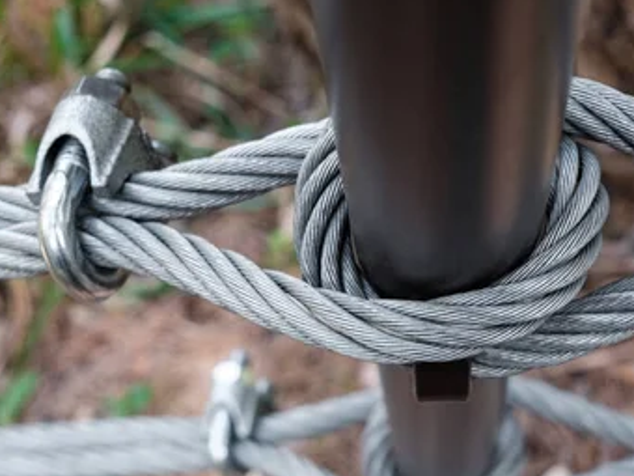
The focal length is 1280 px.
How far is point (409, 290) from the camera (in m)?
0.317
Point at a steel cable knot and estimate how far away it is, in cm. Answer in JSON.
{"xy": [470, 307], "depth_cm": 30.8}
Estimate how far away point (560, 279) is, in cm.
31.6
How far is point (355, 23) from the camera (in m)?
0.247
